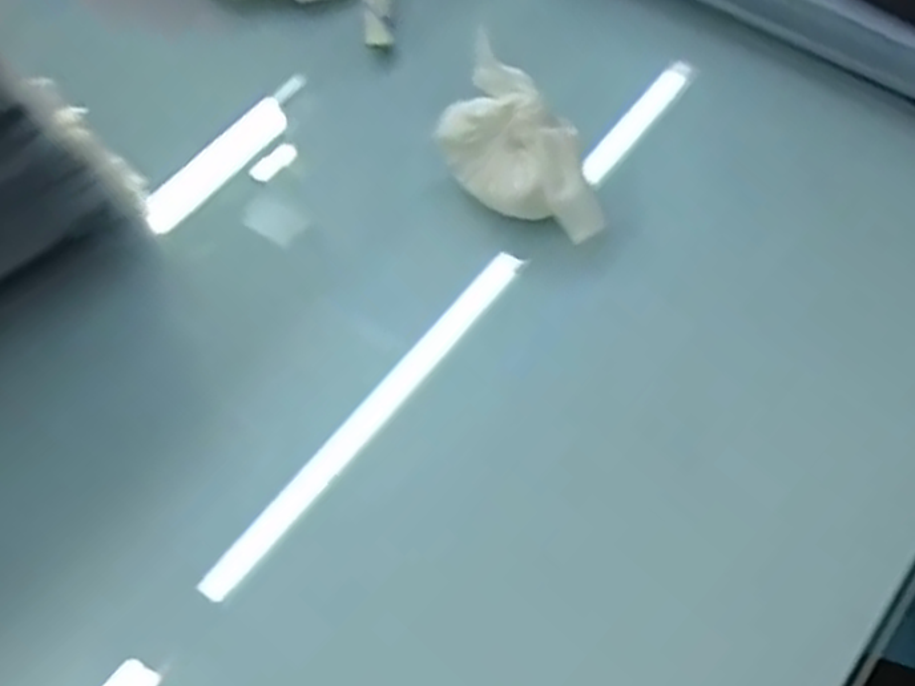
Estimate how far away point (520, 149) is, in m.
0.36
